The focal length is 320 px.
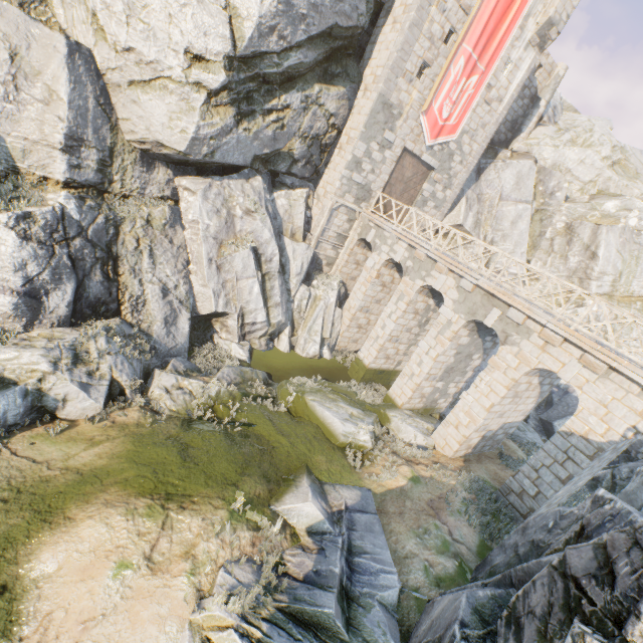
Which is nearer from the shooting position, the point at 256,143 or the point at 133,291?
the point at 133,291

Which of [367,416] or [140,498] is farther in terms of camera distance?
[367,416]

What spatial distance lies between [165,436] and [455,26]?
22285 mm

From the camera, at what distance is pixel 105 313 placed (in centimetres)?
1207

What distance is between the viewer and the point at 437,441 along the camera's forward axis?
1370 cm

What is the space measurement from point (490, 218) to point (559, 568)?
79.8ft

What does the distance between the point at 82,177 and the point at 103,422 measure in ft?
28.6

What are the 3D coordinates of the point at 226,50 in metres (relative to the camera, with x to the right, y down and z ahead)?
(-3.57, -10.18, 12.09)

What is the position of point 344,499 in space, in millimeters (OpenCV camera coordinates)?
(683, 5391, 9719)

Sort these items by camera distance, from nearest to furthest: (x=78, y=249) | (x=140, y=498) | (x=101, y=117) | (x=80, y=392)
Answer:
(x=140, y=498) → (x=80, y=392) → (x=78, y=249) → (x=101, y=117)

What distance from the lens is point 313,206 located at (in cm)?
1962

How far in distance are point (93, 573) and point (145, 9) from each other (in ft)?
55.9

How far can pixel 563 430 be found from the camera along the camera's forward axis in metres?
10.3

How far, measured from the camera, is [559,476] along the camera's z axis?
401 inches

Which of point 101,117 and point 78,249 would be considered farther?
point 101,117

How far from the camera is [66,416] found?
9.62m

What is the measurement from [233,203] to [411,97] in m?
11.0

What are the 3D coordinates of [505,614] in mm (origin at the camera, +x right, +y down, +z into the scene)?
(3024, 4804, 5273)

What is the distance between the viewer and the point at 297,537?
329 inches

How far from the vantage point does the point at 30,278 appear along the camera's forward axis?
10102mm

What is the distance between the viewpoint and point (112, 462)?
28.3ft

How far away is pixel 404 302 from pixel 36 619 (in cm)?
1528

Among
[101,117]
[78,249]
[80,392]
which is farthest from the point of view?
[101,117]
